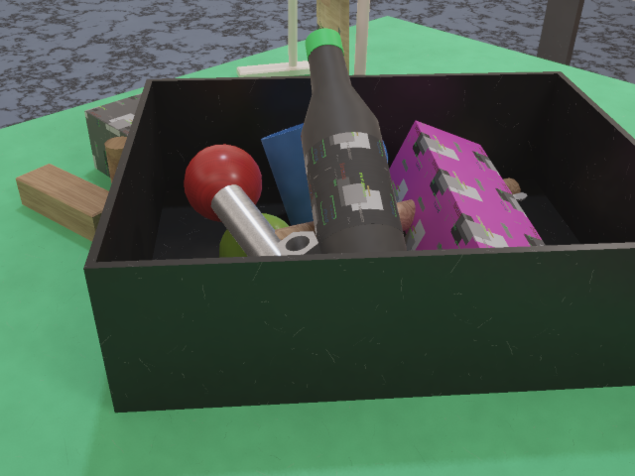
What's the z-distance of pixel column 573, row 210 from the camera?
63.7 cm.

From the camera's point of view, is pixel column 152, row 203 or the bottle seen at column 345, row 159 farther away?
Pixel column 152, row 203.

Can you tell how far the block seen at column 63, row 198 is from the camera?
62.0 cm.

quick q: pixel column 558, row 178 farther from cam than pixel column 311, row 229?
Yes.

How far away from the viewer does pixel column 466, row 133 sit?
68.9 cm.

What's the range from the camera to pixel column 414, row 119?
67.5 cm.

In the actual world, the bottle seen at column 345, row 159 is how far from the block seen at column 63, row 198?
29.6 cm.

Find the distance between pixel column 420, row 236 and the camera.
54.6 cm.

